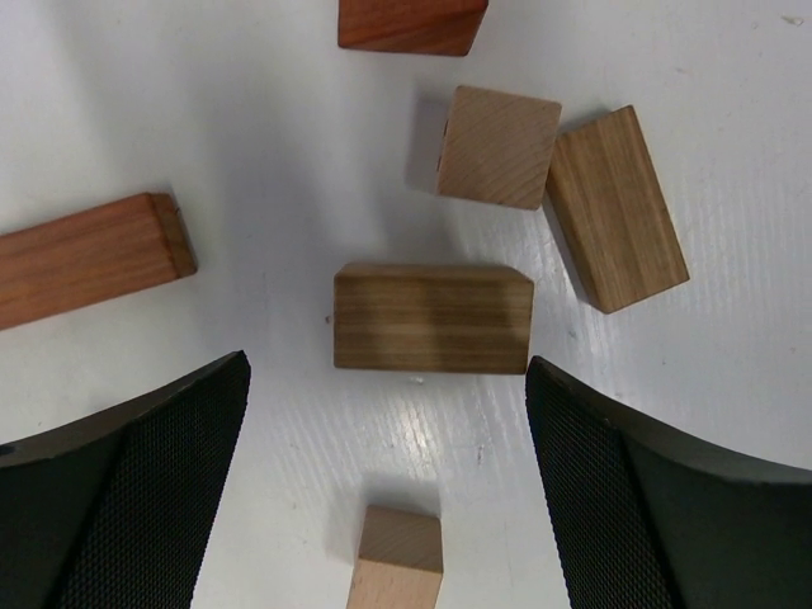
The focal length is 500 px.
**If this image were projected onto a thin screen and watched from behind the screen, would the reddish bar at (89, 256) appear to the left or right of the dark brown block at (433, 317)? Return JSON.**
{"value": "right"}

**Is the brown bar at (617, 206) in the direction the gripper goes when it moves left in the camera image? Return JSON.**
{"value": "no"}

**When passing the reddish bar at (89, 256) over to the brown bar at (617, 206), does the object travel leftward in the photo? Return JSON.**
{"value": "no"}

